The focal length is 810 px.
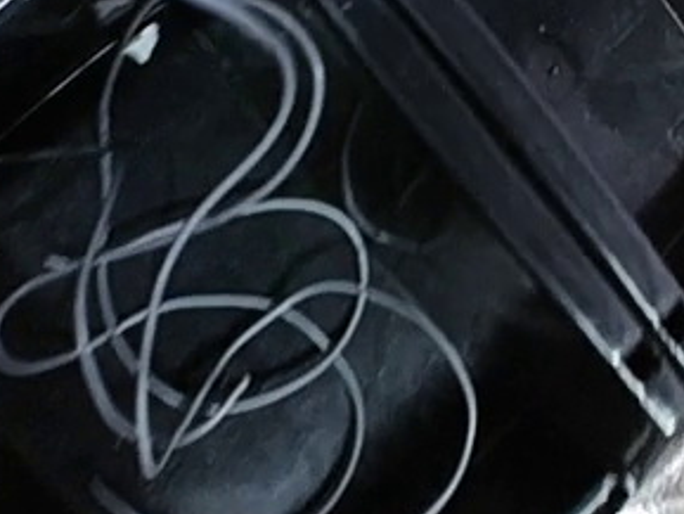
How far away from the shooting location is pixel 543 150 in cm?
13.0

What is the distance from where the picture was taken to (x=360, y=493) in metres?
0.203

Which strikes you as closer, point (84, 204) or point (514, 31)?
point (84, 204)

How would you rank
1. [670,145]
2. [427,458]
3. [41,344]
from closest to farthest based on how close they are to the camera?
[41,344] < [427,458] < [670,145]

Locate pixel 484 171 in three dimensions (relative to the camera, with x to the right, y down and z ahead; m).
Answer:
(0.023, -0.014, 0.129)

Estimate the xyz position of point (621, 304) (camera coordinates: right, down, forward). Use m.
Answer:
(0.049, 0.009, 0.136)

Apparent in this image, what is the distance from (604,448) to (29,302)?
13.7 cm

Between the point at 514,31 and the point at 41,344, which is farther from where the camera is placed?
the point at 514,31

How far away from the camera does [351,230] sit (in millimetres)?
200

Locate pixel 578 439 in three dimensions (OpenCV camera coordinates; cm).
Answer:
(5.7, 4.5, 18.9)

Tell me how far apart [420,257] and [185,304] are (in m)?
0.059

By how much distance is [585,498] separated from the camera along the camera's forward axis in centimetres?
17.5

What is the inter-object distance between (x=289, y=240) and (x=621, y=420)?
0.088 meters

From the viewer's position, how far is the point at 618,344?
0.136 metres

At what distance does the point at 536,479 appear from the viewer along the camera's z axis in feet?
0.627

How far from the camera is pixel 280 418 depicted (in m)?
0.197

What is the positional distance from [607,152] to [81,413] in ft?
0.515

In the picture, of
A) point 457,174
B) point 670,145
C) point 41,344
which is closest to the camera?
point 457,174

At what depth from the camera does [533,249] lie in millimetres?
132

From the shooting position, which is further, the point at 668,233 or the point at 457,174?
the point at 668,233

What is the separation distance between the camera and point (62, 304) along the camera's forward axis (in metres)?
0.182

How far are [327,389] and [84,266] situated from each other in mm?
66
